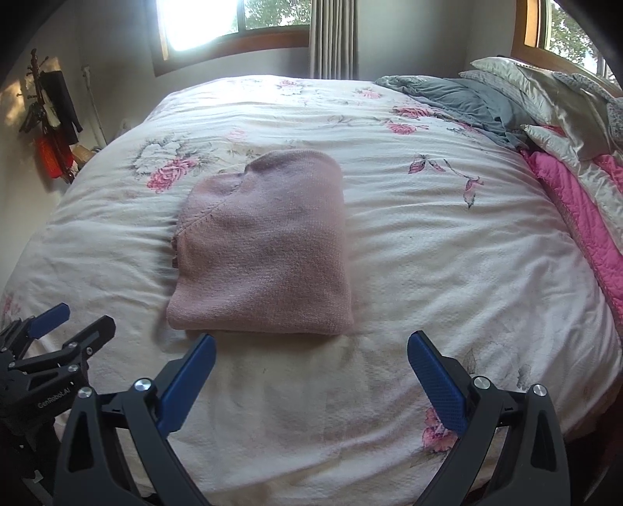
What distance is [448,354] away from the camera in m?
0.248

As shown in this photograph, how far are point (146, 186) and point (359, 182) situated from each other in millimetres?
458

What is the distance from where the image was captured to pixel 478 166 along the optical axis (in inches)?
17.25

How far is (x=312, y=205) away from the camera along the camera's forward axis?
300mm

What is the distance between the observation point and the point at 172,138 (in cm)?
53.1

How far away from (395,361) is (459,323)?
107 mm

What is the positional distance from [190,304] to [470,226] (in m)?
0.457

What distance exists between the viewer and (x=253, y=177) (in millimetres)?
355

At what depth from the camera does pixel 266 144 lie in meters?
0.512

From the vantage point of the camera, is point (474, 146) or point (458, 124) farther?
point (458, 124)

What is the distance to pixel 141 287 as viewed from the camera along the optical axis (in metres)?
0.275

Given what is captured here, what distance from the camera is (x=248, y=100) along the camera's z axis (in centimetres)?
76.2

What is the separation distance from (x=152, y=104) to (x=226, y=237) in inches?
90.83

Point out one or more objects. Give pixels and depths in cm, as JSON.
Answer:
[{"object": "folded sweater", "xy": [269, 249], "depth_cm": 27.5}]

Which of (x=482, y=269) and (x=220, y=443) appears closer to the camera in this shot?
(x=220, y=443)

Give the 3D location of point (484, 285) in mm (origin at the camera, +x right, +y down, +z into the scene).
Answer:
(265, 32, 297)

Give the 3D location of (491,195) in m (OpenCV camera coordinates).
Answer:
(0.395, -0.153, 0.399)

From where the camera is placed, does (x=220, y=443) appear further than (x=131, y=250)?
No
